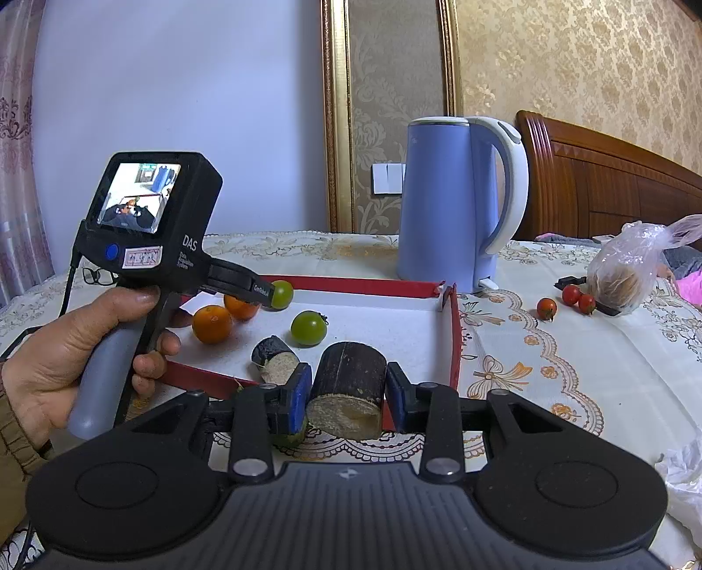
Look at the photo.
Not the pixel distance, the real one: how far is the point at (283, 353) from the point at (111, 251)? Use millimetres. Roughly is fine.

About 152 mm, straight-line.

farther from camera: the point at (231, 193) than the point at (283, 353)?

Yes

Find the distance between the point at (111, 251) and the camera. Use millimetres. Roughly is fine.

Approximately 151 mm.

